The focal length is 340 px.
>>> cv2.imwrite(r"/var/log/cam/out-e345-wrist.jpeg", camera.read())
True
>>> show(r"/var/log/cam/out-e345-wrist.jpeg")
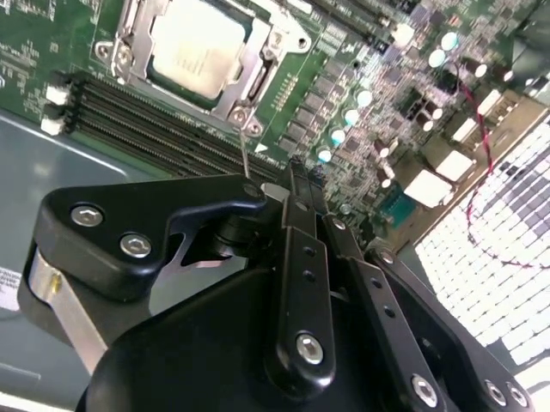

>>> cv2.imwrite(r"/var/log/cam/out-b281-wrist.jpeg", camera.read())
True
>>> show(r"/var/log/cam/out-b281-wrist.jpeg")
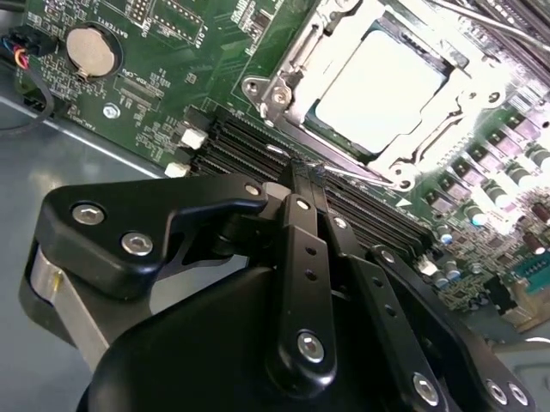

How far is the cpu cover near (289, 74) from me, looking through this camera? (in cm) Close to 14.6cm.
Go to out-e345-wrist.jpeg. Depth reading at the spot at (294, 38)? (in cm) Somewhere near 17.9cm.
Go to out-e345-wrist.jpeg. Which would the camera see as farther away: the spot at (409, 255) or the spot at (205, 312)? The spot at (409, 255) is farther.
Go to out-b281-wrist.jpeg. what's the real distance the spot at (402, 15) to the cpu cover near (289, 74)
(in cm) It comes to 4.9cm.
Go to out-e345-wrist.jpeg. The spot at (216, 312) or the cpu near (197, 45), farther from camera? The cpu near (197, 45) is further away.
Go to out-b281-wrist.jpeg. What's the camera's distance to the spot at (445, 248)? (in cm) It's about 20.5cm away.
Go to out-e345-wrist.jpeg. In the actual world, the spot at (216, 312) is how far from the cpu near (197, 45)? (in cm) Just about 15.3cm.
